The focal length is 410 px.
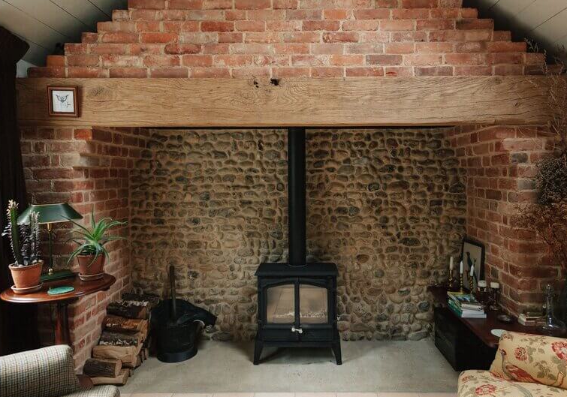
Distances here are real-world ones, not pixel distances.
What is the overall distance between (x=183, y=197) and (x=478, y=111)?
2.59 metres

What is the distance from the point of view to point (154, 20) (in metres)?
2.83

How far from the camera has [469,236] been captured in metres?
3.79

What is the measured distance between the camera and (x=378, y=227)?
393 cm

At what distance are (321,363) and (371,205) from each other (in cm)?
150

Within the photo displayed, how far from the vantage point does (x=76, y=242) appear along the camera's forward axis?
291 centimetres

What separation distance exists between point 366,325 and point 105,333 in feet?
7.73

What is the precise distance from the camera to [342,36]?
111 inches

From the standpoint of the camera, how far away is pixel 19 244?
7.99ft

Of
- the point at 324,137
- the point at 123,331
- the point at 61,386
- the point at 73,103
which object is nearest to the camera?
the point at 61,386

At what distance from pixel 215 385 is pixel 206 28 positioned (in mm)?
2632

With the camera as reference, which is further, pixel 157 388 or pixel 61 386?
pixel 157 388

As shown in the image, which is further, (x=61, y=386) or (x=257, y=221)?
(x=257, y=221)

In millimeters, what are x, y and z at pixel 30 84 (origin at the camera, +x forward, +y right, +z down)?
(2772, -1748, -787)

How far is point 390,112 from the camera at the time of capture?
280 cm

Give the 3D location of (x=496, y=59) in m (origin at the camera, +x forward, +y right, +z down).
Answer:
(2.86, 1.45, -0.95)

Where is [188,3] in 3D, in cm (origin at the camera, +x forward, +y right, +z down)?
(284, -66, -136)

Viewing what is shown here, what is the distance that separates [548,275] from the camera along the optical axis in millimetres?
2940

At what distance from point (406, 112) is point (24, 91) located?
8.59ft

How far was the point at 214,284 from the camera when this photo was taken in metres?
3.96

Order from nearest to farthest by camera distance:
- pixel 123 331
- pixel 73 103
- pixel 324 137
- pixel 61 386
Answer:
pixel 61 386 → pixel 73 103 → pixel 123 331 → pixel 324 137

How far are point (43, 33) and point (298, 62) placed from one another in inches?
70.9

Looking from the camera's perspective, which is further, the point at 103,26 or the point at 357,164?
the point at 357,164
